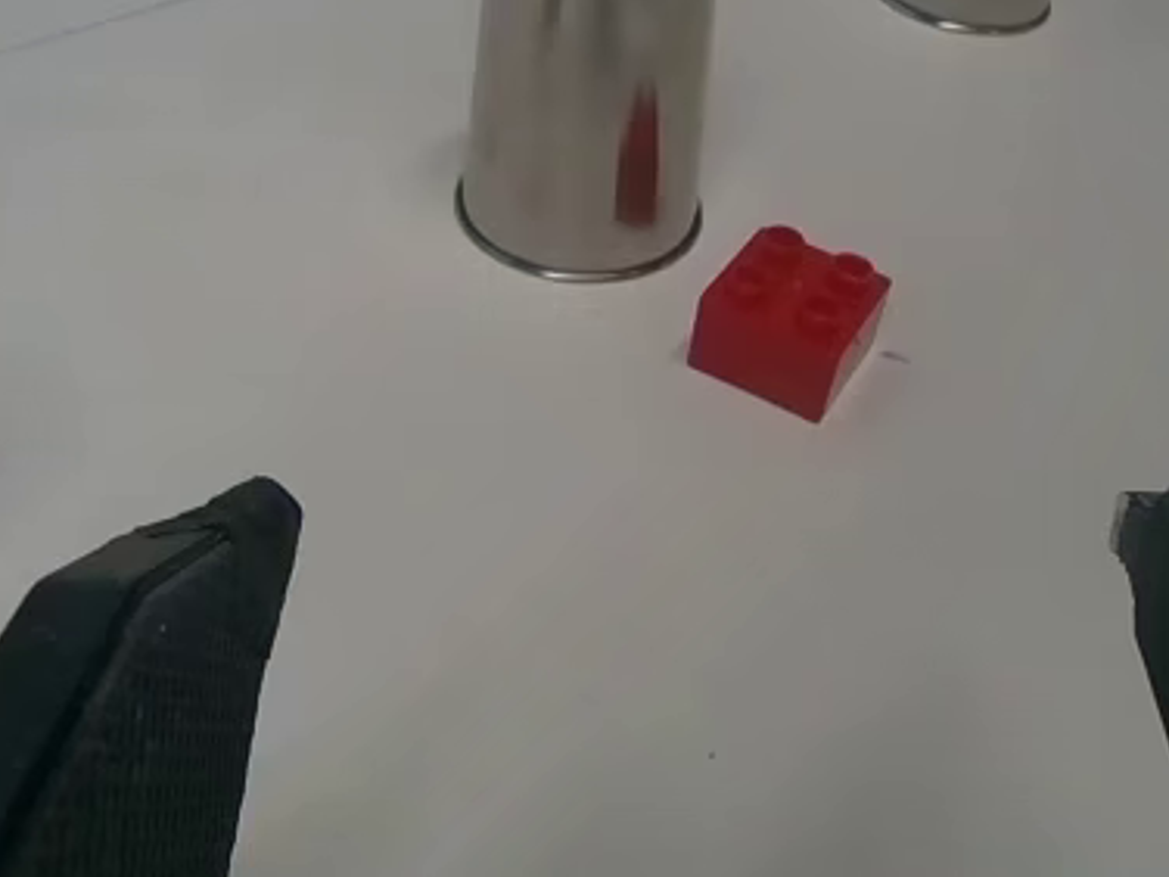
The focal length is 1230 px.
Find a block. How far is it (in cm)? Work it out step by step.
Pixel: (785, 324)
Edges: (711, 283), (865, 351)
Size in pixels = √((865 − 711)² + (351 − 283)²) = 168 px
True size ≈ 3.4 cm
Depth = focal length × true size ÷ size in pixels = 1230 × 3.4 ÷ 168 = 24.9 cm
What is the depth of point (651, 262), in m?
0.283
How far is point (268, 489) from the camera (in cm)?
10.3
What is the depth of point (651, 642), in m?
0.208
